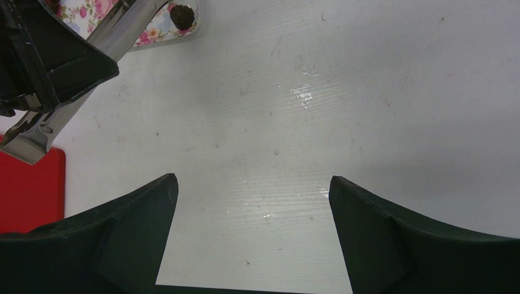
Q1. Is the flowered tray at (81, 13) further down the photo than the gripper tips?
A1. No.

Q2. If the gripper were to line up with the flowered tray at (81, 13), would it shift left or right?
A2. I'd say left.

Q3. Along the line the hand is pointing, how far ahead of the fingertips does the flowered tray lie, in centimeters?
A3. About 31.8cm, forward only.

